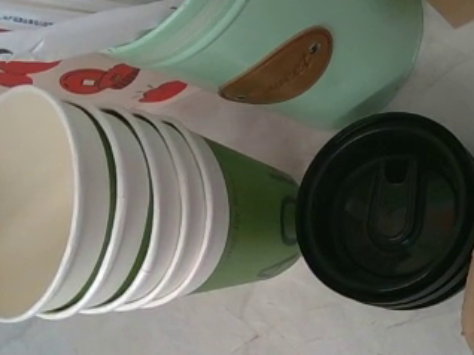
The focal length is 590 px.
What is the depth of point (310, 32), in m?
0.243
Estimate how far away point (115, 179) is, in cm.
20.7
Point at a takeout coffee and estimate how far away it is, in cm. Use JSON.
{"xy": [395, 211], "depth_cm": 28.9}
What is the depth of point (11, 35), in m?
0.187
